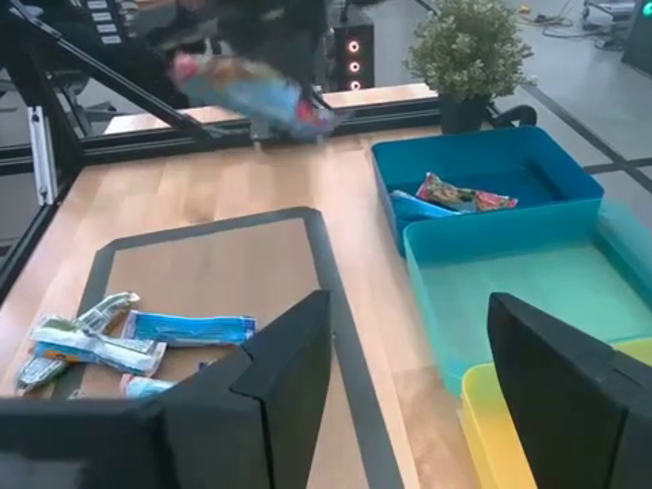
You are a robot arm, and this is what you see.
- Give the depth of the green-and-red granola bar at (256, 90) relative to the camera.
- 32.2 cm
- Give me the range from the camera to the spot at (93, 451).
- 3.7 cm
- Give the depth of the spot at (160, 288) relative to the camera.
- 53.3 cm
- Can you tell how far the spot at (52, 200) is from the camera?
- 68.8 cm
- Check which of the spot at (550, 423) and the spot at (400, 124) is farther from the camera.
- the spot at (400, 124)
